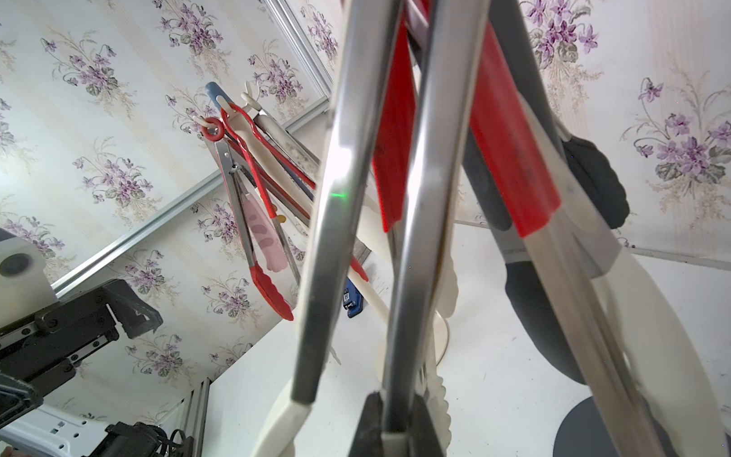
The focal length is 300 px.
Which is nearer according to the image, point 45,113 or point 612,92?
point 612,92

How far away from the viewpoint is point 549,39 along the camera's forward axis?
383 millimetres

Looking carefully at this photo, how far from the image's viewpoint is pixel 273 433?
99 millimetres

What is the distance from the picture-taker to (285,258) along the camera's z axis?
0.432 meters

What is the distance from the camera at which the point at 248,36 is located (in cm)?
84.1

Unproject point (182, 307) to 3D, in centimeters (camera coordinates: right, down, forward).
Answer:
(-48.2, 19.9, 86.0)

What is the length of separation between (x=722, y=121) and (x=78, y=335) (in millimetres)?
699

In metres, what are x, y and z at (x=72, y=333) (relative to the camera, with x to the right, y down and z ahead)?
(-0.294, 0.100, 0.337)

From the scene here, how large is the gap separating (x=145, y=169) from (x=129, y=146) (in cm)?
5.3

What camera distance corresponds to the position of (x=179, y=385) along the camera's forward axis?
872mm

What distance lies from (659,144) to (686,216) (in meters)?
0.097

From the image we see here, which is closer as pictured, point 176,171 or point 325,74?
point 176,171

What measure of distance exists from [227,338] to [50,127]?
59.3 centimetres

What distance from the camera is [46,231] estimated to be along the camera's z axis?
29.38 inches

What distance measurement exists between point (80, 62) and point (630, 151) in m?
1.053

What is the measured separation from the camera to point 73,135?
74.5 cm

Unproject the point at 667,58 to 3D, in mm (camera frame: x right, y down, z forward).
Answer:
(321, -169, 297)

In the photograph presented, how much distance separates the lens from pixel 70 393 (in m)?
0.792

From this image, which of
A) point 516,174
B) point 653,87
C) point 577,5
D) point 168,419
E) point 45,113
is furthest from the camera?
point 168,419

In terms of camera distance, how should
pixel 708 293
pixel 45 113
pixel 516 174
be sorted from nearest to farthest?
1. pixel 516 174
2. pixel 708 293
3. pixel 45 113

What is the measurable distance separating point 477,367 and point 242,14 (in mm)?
936

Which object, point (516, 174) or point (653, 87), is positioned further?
point (653, 87)

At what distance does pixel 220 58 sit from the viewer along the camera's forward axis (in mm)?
826
